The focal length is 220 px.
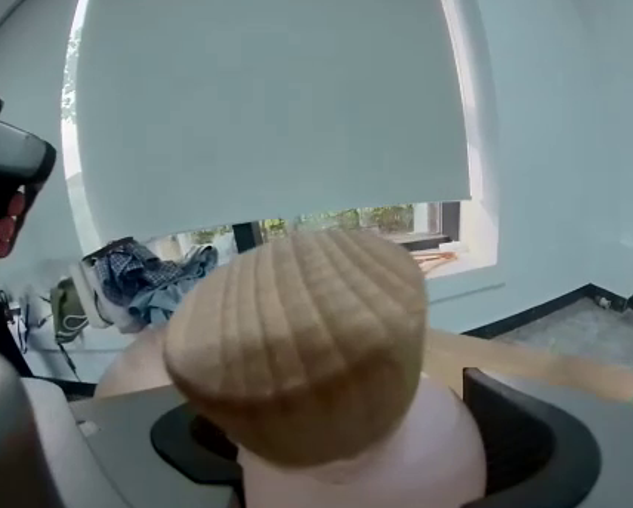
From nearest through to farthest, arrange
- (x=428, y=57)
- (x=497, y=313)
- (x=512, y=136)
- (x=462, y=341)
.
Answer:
(x=462, y=341), (x=512, y=136), (x=428, y=57), (x=497, y=313)

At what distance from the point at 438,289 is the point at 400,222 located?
0.569m

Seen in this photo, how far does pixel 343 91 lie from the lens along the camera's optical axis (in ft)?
2.254

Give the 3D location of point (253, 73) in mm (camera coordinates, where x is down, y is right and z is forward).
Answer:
(-633, -247, 680)

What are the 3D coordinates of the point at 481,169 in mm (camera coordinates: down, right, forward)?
(-334, 613, 677)

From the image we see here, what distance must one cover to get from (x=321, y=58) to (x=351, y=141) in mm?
330

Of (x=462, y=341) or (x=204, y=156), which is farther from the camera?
(x=204, y=156)

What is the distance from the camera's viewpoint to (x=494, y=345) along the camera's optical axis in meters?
0.255

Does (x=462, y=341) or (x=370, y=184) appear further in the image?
(x=370, y=184)

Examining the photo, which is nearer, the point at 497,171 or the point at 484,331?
the point at 497,171

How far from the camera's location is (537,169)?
57.8cm

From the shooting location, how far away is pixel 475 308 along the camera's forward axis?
75.1cm

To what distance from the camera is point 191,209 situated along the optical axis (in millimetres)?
833

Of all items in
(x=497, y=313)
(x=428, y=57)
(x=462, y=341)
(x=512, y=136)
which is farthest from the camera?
(x=497, y=313)

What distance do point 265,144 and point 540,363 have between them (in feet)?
2.993

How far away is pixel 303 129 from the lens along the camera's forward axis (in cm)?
73.2

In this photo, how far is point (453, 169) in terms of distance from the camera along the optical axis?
72.6cm

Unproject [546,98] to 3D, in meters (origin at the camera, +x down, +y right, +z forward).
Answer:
(-0.657, 0.881, 0.497)

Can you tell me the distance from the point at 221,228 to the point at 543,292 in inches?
64.88

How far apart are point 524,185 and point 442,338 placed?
0.752 meters

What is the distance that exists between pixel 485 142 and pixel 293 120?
0.700m

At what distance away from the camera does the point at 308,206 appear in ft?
2.620

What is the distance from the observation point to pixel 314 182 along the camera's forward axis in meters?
0.776
